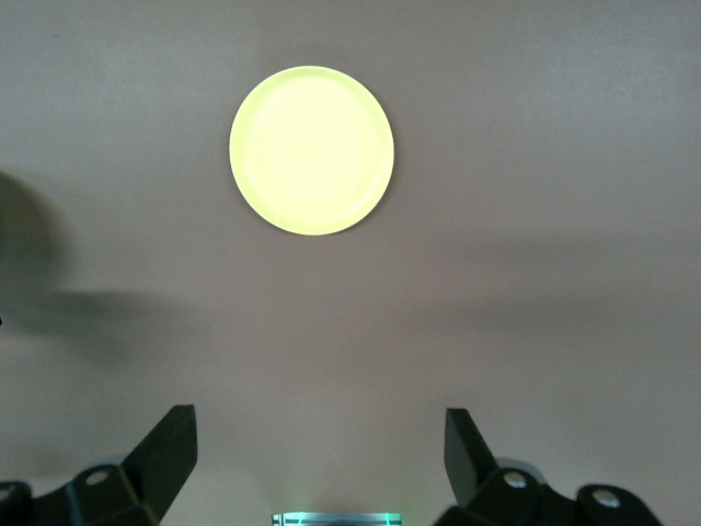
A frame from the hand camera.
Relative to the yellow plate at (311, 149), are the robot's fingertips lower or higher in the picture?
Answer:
In the picture, the robot's fingertips appear lower than the yellow plate at (311, 149).
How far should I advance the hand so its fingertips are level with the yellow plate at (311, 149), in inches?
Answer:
The yellow plate at (311, 149) is 13.6 inches ahead.
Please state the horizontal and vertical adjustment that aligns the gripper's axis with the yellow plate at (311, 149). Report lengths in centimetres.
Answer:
Move 3.4 centimetres to the left and 15.4 centimetres up.
